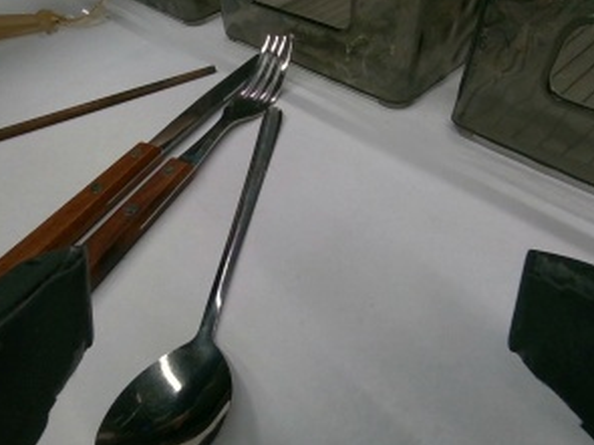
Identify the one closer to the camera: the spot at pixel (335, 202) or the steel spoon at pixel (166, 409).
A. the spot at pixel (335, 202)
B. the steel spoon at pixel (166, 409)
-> B.
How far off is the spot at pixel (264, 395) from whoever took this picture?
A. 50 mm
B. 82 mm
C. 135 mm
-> C.
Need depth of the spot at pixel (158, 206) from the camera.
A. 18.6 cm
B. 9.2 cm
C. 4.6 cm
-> A.
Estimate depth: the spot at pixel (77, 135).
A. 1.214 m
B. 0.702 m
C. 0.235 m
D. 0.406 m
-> C.
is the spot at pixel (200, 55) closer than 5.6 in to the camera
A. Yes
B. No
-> B.
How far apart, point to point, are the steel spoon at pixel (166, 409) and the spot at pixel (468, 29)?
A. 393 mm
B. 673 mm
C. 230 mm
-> C.
